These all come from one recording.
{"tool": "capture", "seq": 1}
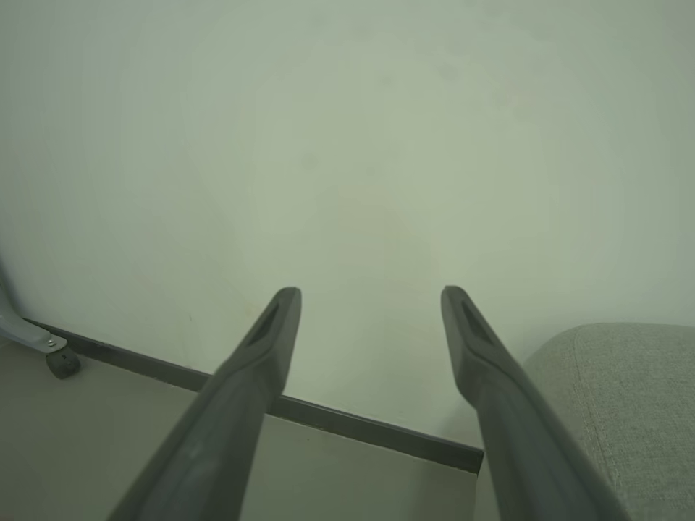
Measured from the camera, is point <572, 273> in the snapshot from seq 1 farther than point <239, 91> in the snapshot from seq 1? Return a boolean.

False

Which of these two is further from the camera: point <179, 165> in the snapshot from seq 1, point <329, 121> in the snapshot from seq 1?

Point <179, 165> in the snapshot from seq 1, by depth.

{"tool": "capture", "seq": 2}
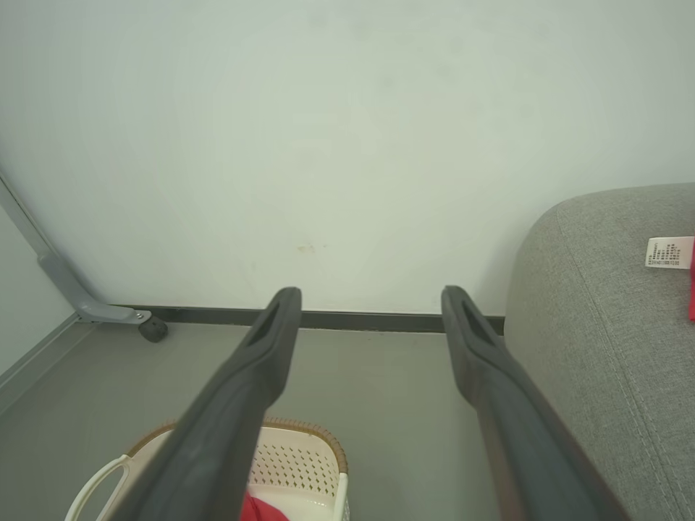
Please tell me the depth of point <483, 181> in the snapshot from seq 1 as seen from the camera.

Point <483, 181> in the snapshot from seq 1 sits about 35.0cm away.

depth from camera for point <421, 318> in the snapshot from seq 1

43.3cm from the camera.

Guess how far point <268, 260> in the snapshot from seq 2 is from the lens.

Looks like 71.5cm.

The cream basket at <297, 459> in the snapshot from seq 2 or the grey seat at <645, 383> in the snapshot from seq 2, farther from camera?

Farther: the cream basket

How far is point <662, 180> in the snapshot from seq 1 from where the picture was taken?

Maybe 28.4cm.

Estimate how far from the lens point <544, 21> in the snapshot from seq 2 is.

Approximately 39.0cm.

